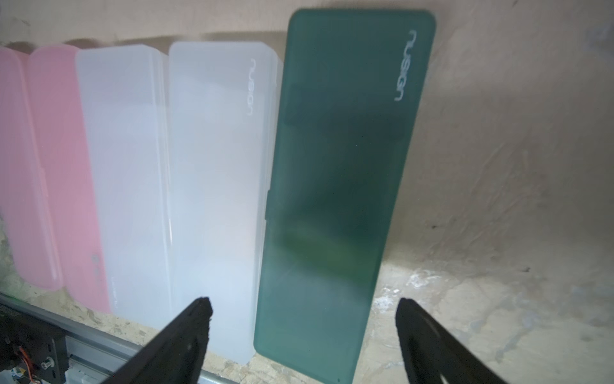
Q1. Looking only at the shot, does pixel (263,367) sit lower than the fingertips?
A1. Yes.

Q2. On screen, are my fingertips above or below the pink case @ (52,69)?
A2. In the photo, the fingertips are below the pink case @ (52,69).

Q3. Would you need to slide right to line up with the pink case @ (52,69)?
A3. no

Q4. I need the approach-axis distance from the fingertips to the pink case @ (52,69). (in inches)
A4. 5.6 inches or so.

